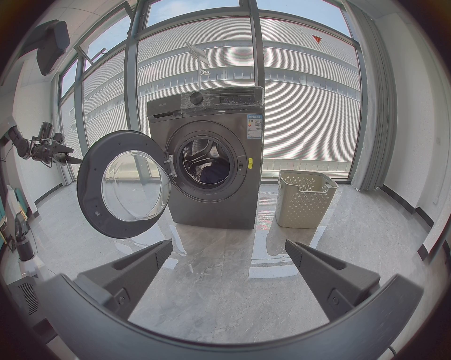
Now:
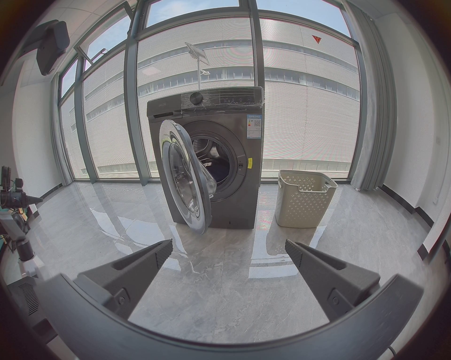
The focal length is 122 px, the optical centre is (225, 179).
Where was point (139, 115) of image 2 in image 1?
[139, 115]
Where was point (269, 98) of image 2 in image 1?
[269, 98]
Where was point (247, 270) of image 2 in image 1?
[247, 270]
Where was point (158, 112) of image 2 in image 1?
[158, 112]
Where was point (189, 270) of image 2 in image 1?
[189, 270]
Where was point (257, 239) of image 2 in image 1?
[257, 239]
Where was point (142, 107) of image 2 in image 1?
[142, 107]
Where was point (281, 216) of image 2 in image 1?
[282, 216]
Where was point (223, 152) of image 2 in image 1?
[223, 152]
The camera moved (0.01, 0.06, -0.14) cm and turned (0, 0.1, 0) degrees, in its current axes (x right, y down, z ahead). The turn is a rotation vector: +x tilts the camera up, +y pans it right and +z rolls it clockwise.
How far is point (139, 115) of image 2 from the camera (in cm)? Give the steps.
Match in image 1: (139, 115)
Lens distortion: too large to triangulate
Depth ≈ 123.0 cm
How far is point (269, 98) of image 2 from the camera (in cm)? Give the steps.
Match in image 1: (269, 98)
Lens distortion: too large to triangulate
Depth ≈ 103.3 cm
